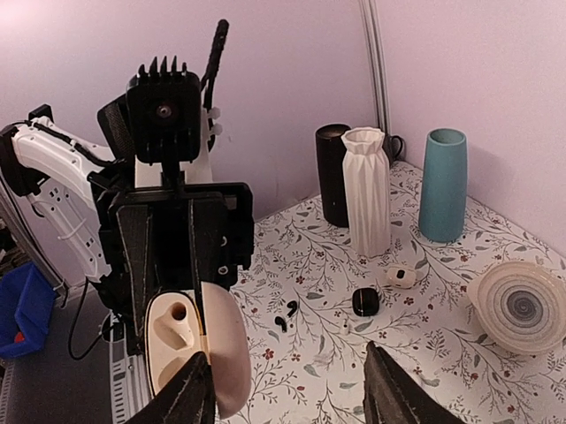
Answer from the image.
(1) Which way in the image would the black cylinder located at column 331, row 150 need to slide to cover the teal vase located at column 445, row 176, left or right?
Solution: right
(2) From the camera's view, which side of the teal vase located at column 445, row 176 faces away from the black cylinder located at column 331, row 150, right or left, so a sideways reach there won't hit the black cylinder located at column 331, row 150?
Solution: right
